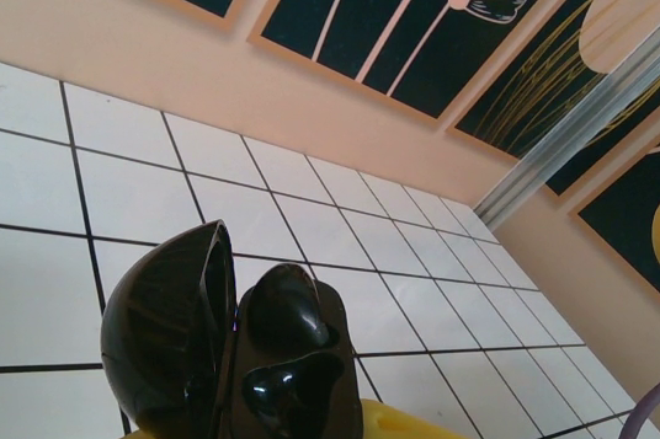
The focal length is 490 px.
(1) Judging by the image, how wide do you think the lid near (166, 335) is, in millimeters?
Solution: Looks like 21 mm.
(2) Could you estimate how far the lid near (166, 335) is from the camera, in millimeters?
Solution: 71 mm, roughly.
